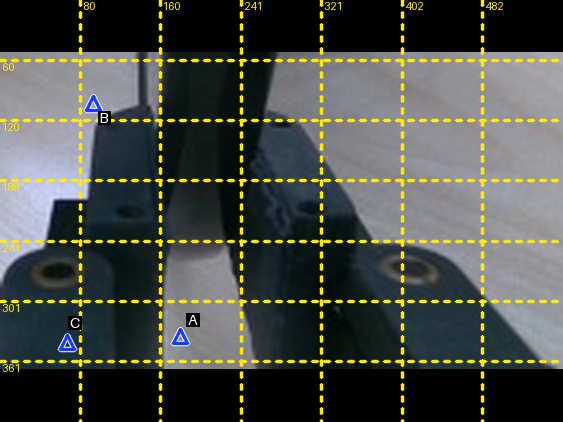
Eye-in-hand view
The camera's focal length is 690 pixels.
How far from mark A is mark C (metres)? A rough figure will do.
roughly 0.10m
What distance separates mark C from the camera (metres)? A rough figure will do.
roughly 0.06m
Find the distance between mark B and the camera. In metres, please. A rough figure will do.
roughly 0.19m
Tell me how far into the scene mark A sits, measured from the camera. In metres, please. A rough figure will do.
roughly 0.16m
